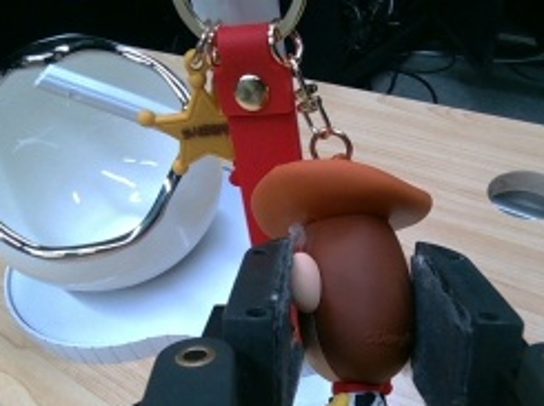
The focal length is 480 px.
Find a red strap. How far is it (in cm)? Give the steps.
Pixel: (265, 132)
Edges: (232, 135), (296, 127)
Apparent size = √((296 - 232)² + (135 - 127)²) = 64 px
Real size ≈ 2.3 cm
Depth = focal length · real size / apparent size = 480 · 2.3 / 64 = 17.2 cm
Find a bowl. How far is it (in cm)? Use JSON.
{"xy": [83, 209], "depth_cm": 29.0}
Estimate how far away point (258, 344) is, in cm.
7.5
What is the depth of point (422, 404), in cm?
22.4
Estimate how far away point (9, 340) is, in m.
0.280
